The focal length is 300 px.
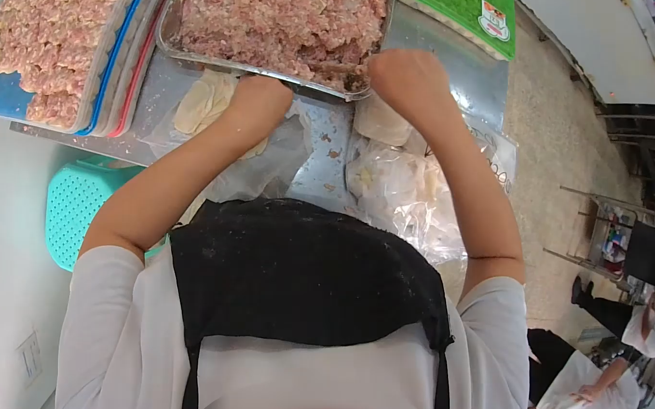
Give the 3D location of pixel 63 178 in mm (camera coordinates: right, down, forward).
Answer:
(-703, -80, 564)

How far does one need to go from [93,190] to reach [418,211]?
757mm

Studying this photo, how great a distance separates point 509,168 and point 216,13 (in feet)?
1.74

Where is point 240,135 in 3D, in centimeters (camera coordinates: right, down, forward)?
(-9.8, -8.0, 32.2)

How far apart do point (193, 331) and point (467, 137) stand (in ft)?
1.02

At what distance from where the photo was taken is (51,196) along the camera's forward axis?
56.2 centimetres

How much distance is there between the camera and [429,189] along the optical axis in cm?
47.1

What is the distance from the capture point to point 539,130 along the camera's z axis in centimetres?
155.6

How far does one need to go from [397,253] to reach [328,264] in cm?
6.7

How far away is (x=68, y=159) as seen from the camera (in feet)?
1.94

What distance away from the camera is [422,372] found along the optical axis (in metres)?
0.19

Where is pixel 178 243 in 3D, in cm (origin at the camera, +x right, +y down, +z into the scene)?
(-12.0, 3.2, 21.8)

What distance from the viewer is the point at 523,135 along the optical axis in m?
1.55

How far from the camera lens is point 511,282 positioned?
0.28 meters

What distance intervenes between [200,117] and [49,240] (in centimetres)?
68.6

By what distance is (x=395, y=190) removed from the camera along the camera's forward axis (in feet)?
1.46

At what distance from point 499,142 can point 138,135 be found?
24.50 inches

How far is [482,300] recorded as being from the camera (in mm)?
266

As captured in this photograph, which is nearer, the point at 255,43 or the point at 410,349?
the point at 410,349
